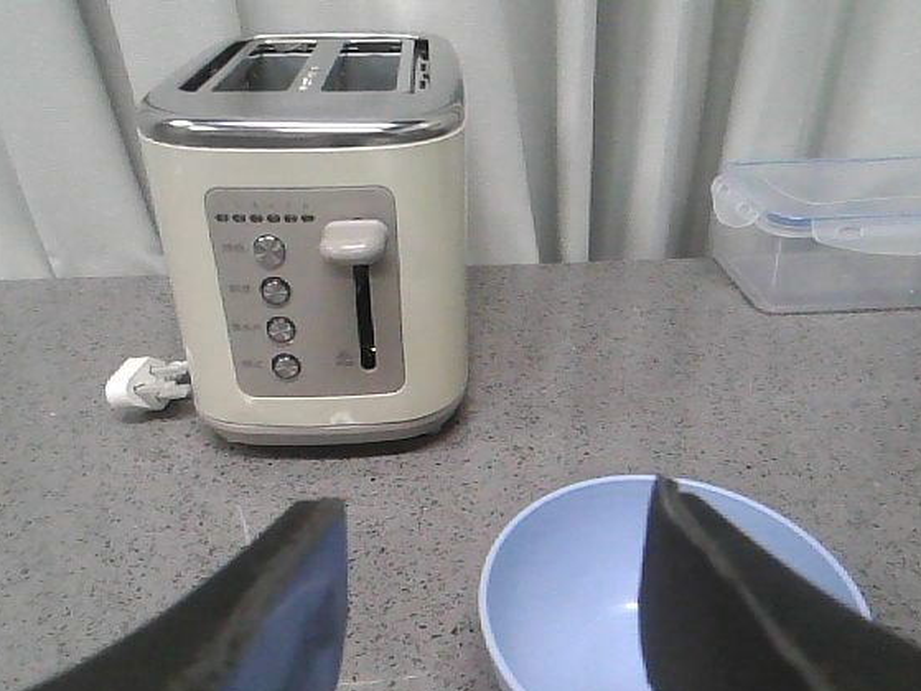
The photo shows the blue bowl at (562, 569), relative to the cream toaster, on the right.
The vertical direction in the picture that takes the cream toaster to the blue bowl at (562, 569) is down.
